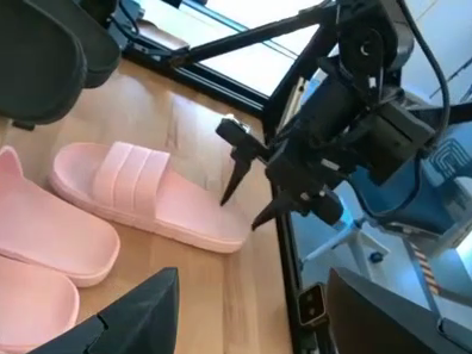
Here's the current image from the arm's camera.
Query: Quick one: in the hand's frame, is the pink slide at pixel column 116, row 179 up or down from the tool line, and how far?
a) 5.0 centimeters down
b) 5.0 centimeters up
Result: a
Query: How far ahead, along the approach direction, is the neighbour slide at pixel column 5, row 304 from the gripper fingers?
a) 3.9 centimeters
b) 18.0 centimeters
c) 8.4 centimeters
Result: b
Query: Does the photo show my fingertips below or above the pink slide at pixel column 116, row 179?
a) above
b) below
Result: b
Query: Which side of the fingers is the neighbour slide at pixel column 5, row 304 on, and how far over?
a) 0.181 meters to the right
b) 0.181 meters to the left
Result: b
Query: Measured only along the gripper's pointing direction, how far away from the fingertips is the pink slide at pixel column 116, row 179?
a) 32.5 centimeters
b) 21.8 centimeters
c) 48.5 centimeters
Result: a
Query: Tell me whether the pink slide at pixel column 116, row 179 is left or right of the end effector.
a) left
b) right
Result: a
